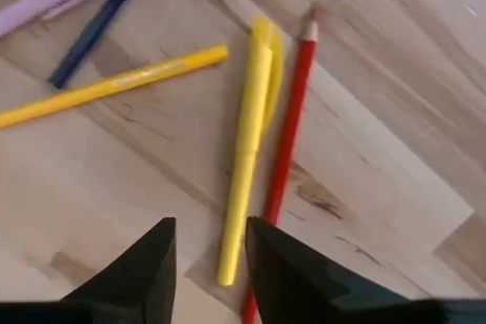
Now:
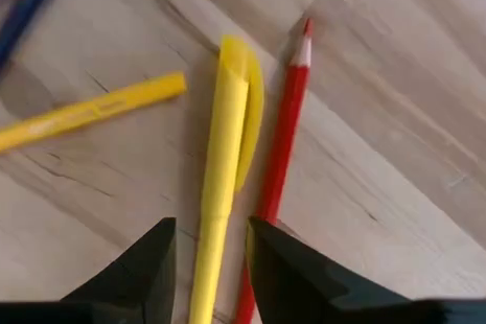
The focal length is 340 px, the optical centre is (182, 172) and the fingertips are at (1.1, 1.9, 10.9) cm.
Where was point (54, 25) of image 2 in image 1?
[137, 10]
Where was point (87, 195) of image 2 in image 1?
[149, 137]
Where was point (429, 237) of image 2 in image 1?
[408, 178]
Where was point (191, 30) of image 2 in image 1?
[231, 16]
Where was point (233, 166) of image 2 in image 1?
[260, 115]
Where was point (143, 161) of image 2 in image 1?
[193, 111]
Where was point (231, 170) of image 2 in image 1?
[258, 118]
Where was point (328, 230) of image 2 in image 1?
[331, 169]
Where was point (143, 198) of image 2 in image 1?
[192, 139]
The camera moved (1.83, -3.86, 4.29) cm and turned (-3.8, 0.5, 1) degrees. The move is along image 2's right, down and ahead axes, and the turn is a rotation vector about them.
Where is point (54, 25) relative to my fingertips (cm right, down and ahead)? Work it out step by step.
Match in image 1: (137, 10)
Lens distortion: small
With the camera's turn undone = (137, 10) rotated by (3.8, -0.5, -1) degrees = (129, -18)
Parallax in x = 129 − 54 = 75 px
Pixels from centre = 129 − 182 = -53 px
Depth = (focal length × move right − pixels from centre × move ahead) / parallax = (340 × 1.83 − (-53) × 4.29) / 75 = (622.2 − (-227.37)) / 75 = 849.57 / 75 = 11.3 cm
Right of the camera = (x − centre x) × depth / focal length = (54 − 182) × 11.3 / 340 = -4.3 cm
Down from the camera = (y − centre y) × depth / focal length = (25 − 172) × 11.3 / 340 = -4.9 cm
From the fingertips = (right, down, depth) − fingertips = (-4.3, -4.9, 11.3) − (1.1, 1.9, 10.9) = (-5.4, -6.8, 0.4) cm
If I closed now, would that point be between the fingertips? no
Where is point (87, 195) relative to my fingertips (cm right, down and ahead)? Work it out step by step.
Match in image 1: (149, 137)
Lens distortion: small
With the camera's turn undone = (149, 137) rotated by (3.8, -0.5, -1) degrees = (145, 115)
Parallax in y = 115 − 195 = -80 px
Pixels from centre = 115 − 172 = -57 px
Depth = (focal length × move down − pixels from centre × move ahead) / parallax = (340 × (-3.86) − (-57) × 4.29) / (-80) = (-1312.4 − (-244.53)) / (-80) = -1067.87 / (-80) = 13.3 cm
Right of the camera = (x − centre x) × depth / focal length = (87 − 182) × 13.3 / 340 = -3.7 cm
Down from the camera = (y − centre y) × depth / focal length = (195 − 172) × 13.3 / 340 = 0.9 cm
From the fingertips = (right, down, depth) − fingertips = (-3.7, 0.9, 13.3) − (1.1, 1.9, 10.9) = (-4.8, -1.0, 2.4) cm
If I closed now, would that point be between the fingertips? no
